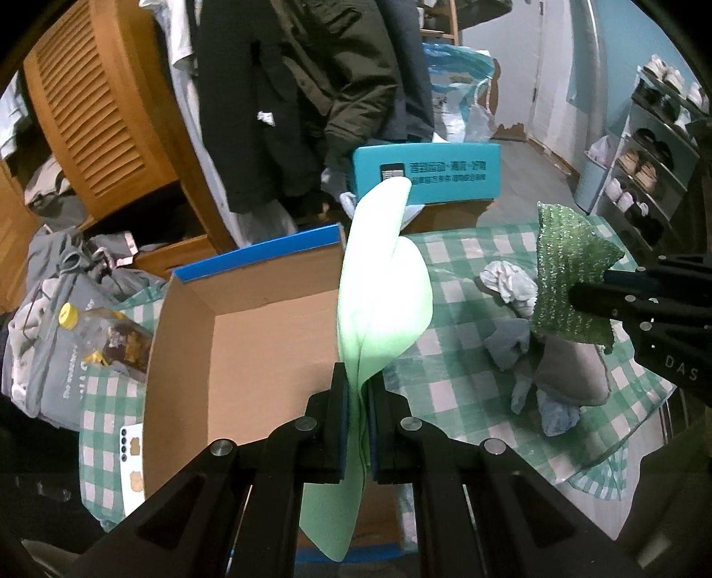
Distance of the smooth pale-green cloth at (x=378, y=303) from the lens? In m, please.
approximately 0.116 m
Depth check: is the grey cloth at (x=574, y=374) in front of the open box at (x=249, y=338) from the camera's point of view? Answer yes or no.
yes
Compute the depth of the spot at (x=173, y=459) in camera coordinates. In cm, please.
approximately 20.3 cm
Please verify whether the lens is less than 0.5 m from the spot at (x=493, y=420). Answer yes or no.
yes
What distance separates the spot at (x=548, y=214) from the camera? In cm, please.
approximately 15.0 cm
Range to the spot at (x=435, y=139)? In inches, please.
approximately 19.6 in
